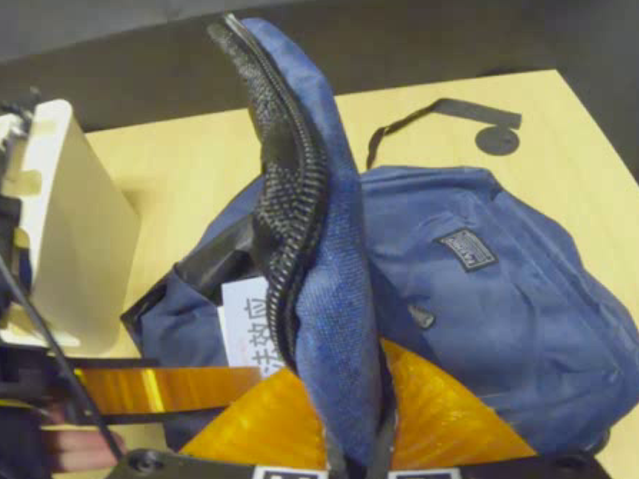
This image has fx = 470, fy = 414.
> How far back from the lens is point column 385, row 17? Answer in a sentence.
The depth is 555 millimetres.
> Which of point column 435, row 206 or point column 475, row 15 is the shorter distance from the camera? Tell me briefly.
Closer: point column 435, row 206
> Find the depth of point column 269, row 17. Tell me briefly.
Somewhere near 552 millimetres.
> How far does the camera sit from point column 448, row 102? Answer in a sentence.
That's 630 millimetres.
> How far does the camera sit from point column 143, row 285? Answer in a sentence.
I'd estimate 506 millimetres.
